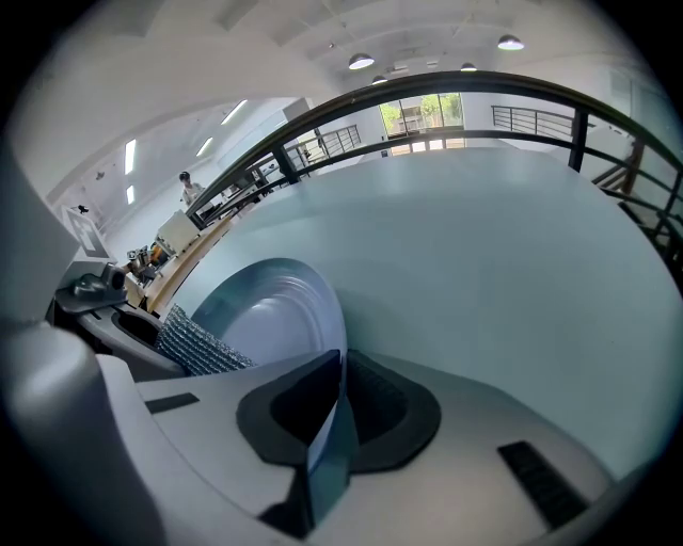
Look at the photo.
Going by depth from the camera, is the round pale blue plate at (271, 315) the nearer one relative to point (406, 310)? no
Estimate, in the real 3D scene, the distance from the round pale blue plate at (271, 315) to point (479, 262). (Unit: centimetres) about 23.3 centimetres
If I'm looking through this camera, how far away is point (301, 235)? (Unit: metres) about 0.293 metres
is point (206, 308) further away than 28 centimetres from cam no
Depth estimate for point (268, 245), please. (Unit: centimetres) about 31.9 centimetres
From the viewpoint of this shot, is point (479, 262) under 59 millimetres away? no
